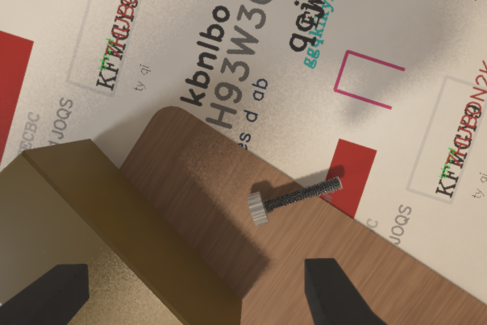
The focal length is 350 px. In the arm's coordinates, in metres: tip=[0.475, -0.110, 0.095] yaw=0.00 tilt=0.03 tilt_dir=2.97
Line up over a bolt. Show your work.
Bolt: at (263, 207)
Where the gripper would land: (227, 195)
Offset right in the image ≈ 0.022 m
Offset up in the image ≈ -0.003 m
Image right, in the arm's axes = (cos(yaw), sin(yaw)) = (cos(0.00), sin(0.00)) = (1.000, 0.000)
Image up, in the arm's axes = (-sin(yaw), cos(yaw)) = (0.000, 1.000)
Move = offset right × image right + offset up × image up = 0.022 × (1.000, 0.000) + (-0.003) × (0.000, 1.000) = (0.022, -0.003) m
New position = tip + move = (0.475, -0.110) + (0.022, -0.003) = (0.497, -0.113) m
Distance to move = √(0.022² + (-0.003)²) = 0.022 m
Lined up before moving (within 0.02 m)? 0.022 ≥ 0.02, so no
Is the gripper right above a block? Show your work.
Block: at (106, 235)
Where the gripper would land: (227, 195)
Offset right in the image ≈ -0.048 m
Offset up in the image ≈ -0.002 m
Image right, in the arm's axes = (cos(yaw), sin(yaw)) = (cos(0.00), sin(0.00)) = (1.000, 0.000)
Image up, in the arm's axes = (-sin(yaw), cos(yaw)) = (0.000, 1.000)
Move = offset right × image right + offset up × image up = -0.048 × (1.000, 0.000) + (-0.002) × (0.000, 1.000) = (-0.048, -0.002) m
New position = tip + move = (0.475, -0.110) + (-0.048, -0.002) = (0.427, -0.112) m
Distance to move = √((-0.048)² + (-0.002)²) = 0.048 m
Lined up (within 0.02 m)? 0.048 ≥ 0.02, so no
